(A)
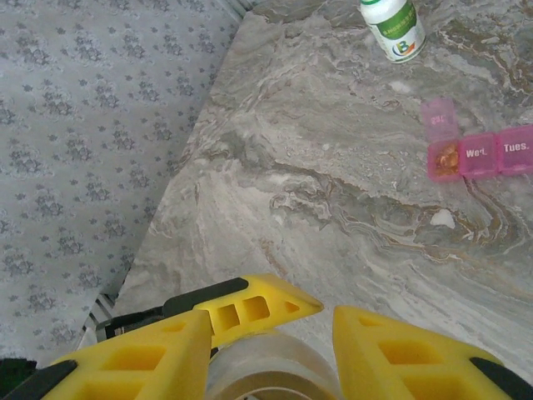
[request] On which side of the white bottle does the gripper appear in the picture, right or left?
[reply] Left
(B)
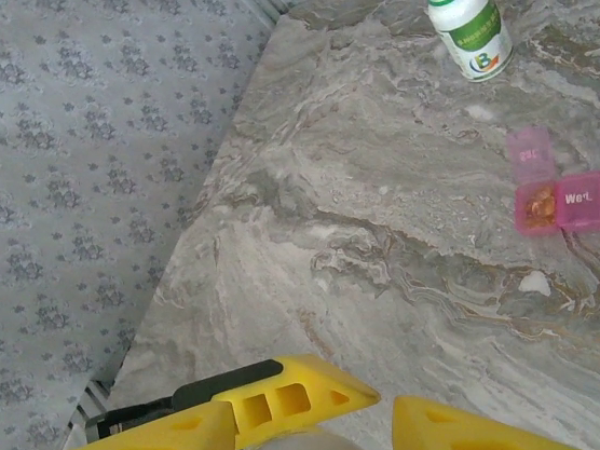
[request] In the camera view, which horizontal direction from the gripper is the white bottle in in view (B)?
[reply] Right
